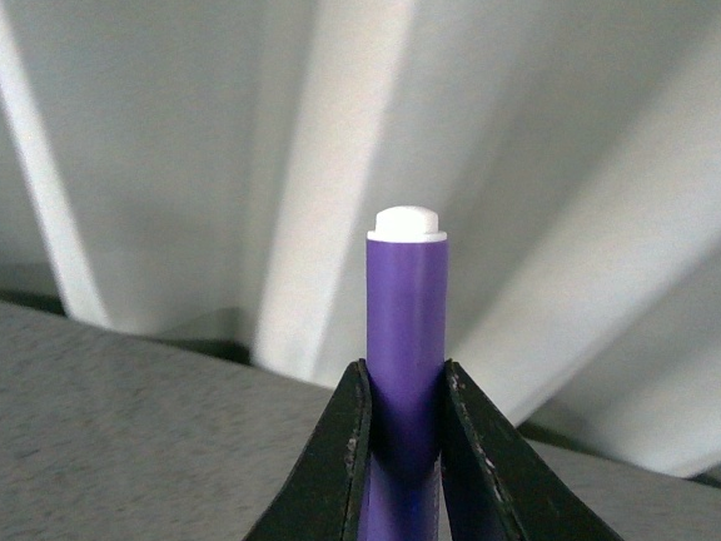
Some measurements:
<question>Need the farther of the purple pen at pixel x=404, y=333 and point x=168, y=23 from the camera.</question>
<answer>Point x=168, y=23, by depth.</answer>
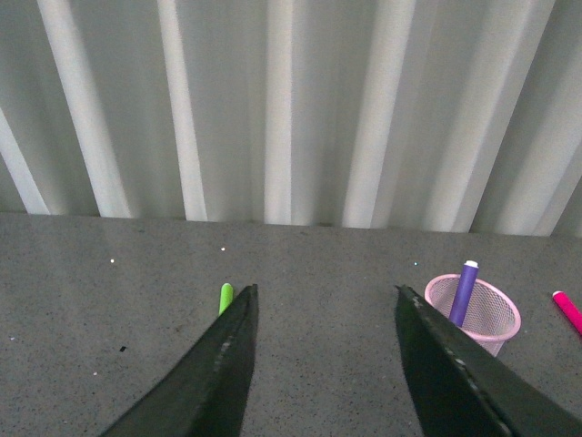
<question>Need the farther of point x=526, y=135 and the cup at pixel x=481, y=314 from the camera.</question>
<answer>Point x=526, y=135, by depth.</answer>
